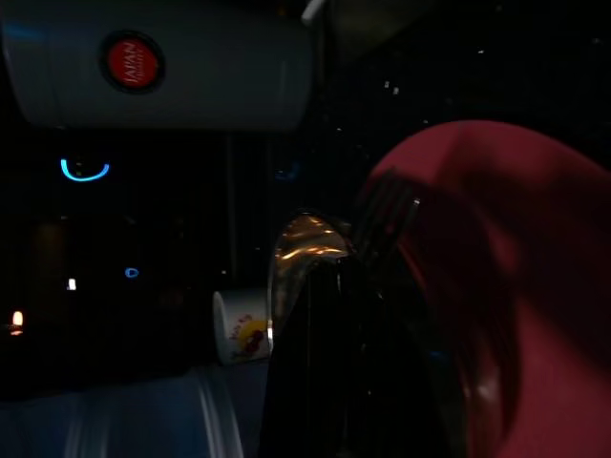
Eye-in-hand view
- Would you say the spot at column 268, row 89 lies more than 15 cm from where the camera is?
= yes
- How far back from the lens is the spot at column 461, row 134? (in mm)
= 179
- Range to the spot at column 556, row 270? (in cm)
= 13.9
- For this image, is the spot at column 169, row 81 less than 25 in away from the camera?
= yes
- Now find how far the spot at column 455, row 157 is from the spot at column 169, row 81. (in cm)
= 25.1
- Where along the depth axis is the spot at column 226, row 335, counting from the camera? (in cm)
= 40.7
